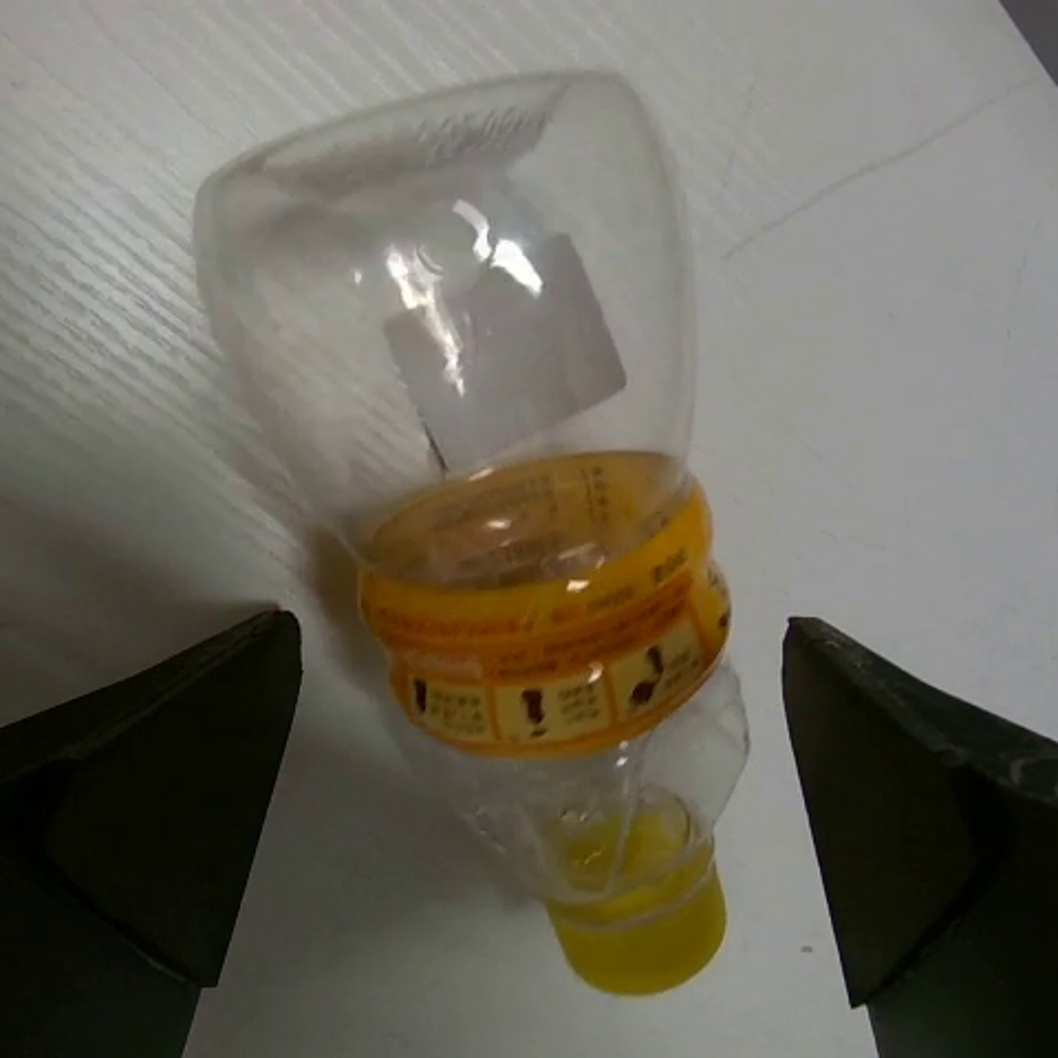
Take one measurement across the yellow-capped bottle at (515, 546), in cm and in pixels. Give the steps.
Real span ~ 16.2 cm
Edge pixels: (405, 104), (627, 994)
Span in pixels = sqrt((627 - 405)**2 + (994 - 104)**2) = 917 px
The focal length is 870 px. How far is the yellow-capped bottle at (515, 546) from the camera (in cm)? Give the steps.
Distance from the camera = focal length * real span / span in pixels = 870 * 16.2 / 917 = 15.4 cm
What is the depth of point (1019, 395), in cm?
21.9
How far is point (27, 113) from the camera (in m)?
0.129
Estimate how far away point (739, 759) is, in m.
0.193
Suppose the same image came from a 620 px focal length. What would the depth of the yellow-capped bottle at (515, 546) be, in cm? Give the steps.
Distance from the camera = focal length * real span / span in pixels = 620 * 16.2 / 917 = 11.0 cm
